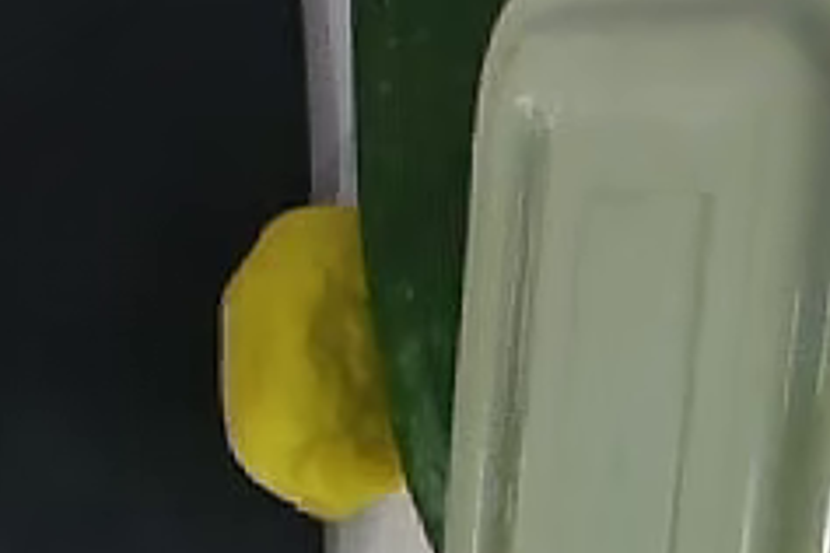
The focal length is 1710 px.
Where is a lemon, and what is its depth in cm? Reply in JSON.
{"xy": [306, 383], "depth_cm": 37.0}
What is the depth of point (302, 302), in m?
0.370
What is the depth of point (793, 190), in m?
0.210
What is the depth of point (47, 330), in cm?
38.9
